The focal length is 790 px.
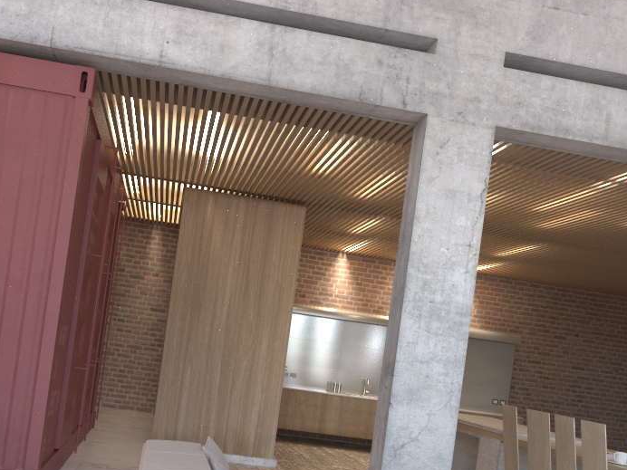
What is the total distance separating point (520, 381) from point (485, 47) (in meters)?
9.31

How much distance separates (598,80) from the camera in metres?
6.55

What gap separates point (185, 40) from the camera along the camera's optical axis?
5.78 metres

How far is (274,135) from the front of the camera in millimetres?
7112

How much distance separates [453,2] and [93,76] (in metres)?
2.68

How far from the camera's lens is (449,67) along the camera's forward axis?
6123 millimetres

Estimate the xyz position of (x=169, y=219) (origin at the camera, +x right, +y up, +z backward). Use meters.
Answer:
(-2.27, 0.24, -12.61)

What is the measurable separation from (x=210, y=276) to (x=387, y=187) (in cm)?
240

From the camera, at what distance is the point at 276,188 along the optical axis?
942 cm

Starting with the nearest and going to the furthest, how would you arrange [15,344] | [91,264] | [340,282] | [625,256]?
1. [15,344]
2. [91,264]
3. [625,256]
4. [340,282]

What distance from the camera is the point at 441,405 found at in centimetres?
579

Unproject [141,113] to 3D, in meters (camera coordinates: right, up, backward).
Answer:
(-1.66, 1.16, -7.80)

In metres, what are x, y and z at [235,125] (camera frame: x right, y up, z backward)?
(-0.67, 0.93, -6.95)

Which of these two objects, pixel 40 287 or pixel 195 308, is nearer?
pixel 40 287

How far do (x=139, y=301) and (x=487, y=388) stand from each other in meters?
6.12

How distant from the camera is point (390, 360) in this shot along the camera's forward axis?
5.90m

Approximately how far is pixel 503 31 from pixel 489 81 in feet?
1.27

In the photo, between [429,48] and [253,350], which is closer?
[429,48]

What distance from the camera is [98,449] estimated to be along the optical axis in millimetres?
8120

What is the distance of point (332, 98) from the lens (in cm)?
596

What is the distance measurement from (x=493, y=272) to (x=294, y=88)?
881cm

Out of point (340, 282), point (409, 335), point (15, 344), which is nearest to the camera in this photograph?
point (15, 344)

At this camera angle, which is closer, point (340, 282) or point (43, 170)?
point (43, 170)
